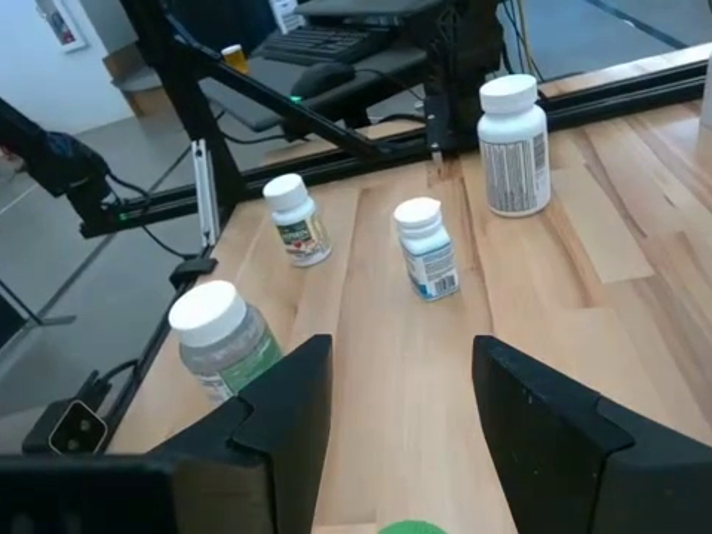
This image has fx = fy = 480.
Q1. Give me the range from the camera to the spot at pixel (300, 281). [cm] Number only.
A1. 52.1

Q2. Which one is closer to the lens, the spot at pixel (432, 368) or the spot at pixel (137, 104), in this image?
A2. spot at pixel (432, 368)

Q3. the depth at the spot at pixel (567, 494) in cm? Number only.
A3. 6.6

